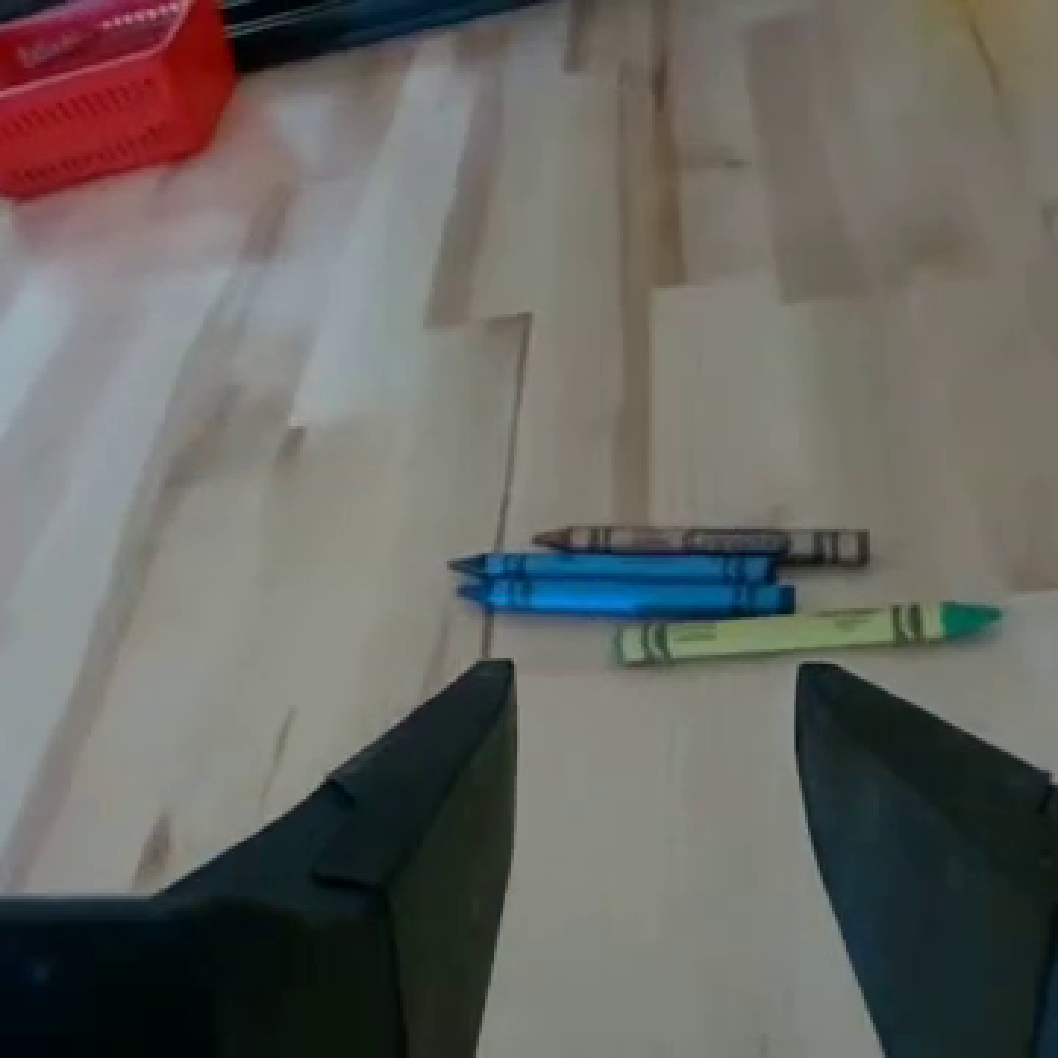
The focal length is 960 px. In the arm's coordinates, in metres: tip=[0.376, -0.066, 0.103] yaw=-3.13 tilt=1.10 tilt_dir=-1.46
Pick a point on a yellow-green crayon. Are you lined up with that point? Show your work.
Yellow-green crayon: at (921, 621)
Where the gripper would land if lowered straight down: (738, 999)
Gap right in the picture ~ 0.054 m
Gap up in the picture ~ 0.078 m
Picture right, in the arm's axes = (cos(yaw), sin(yaw)) = (cos(-3.13), sin(-3.13)) = (-1.000, -0.012)
Picture up, in the arm's axes = (-sin(yaw), cos(yaw)) = (0.012, -1.000)
Move = gap right * picture right + gap up * picture up = 0.054 * (-1.000, -0.012) + 0.078 * (0.012, -1.000) = (-0.053, -0.079) m
Target = tip + move = (0.376, -0.066) + (-0.053, -0.079) = (0.323, -0.145) m
Distance to move = sqrt((-0.053)**2 + (-0.079)**2) = 0.095 m
Lined up (within 0.02 m)? 0.095 >= 0.02, so no
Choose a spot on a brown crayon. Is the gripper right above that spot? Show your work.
Brown crayon: at (794, 545)
Where the gripper would land if lowered straight down: (738, 999)
Gap right in the picture ~ 0.028 m
Gap up in the picture ~ 0.106 m
Picture right, in the arm's axes = (cos(yaw), sin(yaw)) = (cos(-3.13), sin(-3.13)) = (-1.000, -0.012)
Picture up, in the arm's axes = (-sin(yaw), cos(yaw)) = (0.012, -1.000)
Move = gap right * picture right + gap up * picture up = 0.028 * (-1.000, -0.012) + 0.106 * (0.012, -1.000) = (-0.027, -0.106) m
Target = tip + move = (0.376, -0.066) + (-0.027, -0.106) = (0.349, -0.172) m
Distance to move = sqrt((-0.027)**2 + (-0.106)**2) = 0.109 m
Lined up (within 0.02 m)? 0.109 >= 0.02, so no
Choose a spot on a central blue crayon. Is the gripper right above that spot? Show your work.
Central blue crayon: at (527, 598)
Where the gripper would land if lowered straight down: (738, 999)
Gap right in the picture ~ -0.044 m
Gap up in the picture ~ 0.103 m
Picture right, in the arm's axes = (cos(yaw), sin(yaw)) = (cos(-3.13), sin(-3.13)) = (-1.000, -0.012)
Picture up, in the arm's axes = (-sin(yaw), cos(yaw)) = (0.012, -1.000)
Move = gap right * picture right + gap up * picture up = -0.044 * (-1.000, -0.012) + 0.103 * (0.012, -1.000) = (0.045, -0.102) m
Target = tip + move = (0.376, -0.066) + (0.045, -0.102) = (0.421, -0.168) m
Distance to move = sqrt(0.045**2 + (-0.102)**2) = 0.111 m
Lined up (within 0.02 m)? 0.111 >= 0.02, so no
